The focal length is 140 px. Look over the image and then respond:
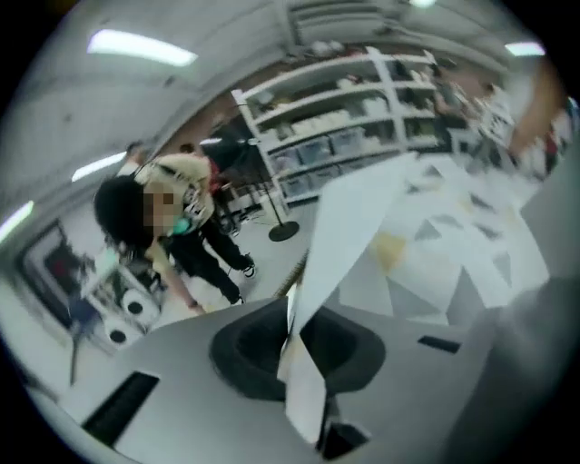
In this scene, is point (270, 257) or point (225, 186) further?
point (225, 186)

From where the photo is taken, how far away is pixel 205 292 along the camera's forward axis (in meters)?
1.21

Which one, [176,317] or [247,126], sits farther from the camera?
[247,126]

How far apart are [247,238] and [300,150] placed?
146.8 cm

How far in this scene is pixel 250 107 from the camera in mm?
1887

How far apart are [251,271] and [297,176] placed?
152.4 centimetres

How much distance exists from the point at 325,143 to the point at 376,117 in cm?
83.9

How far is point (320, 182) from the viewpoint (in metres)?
2.02

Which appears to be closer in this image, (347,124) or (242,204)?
(347,124)

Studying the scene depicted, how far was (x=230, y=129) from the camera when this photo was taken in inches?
73.96

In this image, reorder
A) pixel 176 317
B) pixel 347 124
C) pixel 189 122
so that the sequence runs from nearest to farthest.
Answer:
pixel 176 317
pixel 347 124
pixel 189 122

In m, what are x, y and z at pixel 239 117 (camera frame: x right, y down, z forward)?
(-0.819, -1.834, 1.752)

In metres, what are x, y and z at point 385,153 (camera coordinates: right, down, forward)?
(1.388, -1.144, 1.603)

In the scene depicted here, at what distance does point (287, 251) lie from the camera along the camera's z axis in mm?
1440

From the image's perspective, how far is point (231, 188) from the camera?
9.308 ft

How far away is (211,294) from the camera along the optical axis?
1.18 m

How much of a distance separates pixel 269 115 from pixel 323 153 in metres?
0.95

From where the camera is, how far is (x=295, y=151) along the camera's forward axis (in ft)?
5.75

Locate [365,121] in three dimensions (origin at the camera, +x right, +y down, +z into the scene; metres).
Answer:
(1.024, -1.518, 1.428)

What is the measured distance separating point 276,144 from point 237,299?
2025mm

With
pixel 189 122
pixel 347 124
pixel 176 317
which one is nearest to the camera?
pixel 176 317

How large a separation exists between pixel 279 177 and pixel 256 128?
82.0 cm

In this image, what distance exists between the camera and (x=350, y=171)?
1.84 m
